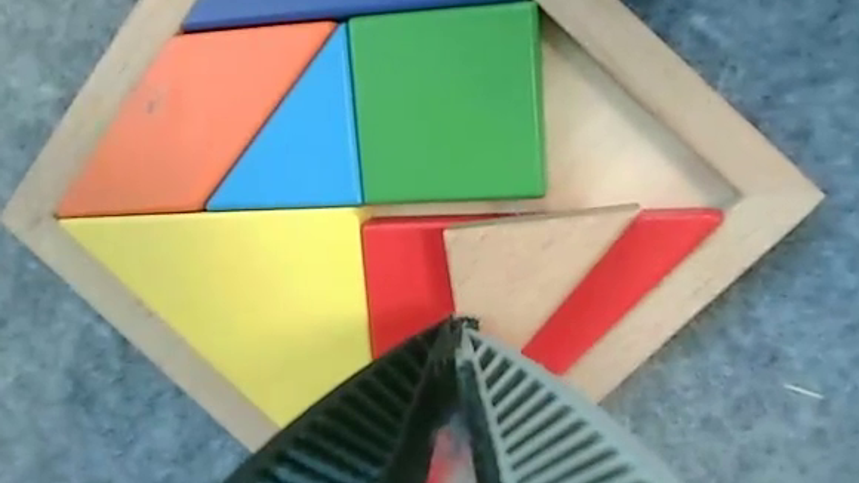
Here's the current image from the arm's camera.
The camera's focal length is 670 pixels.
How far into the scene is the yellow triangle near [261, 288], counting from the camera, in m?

0.141 m

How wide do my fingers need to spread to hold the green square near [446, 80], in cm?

3.5 cm

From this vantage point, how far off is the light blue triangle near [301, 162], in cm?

13.2 cm

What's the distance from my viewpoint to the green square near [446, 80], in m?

0.123 m

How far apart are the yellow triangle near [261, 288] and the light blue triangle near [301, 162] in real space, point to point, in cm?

2.9 cm

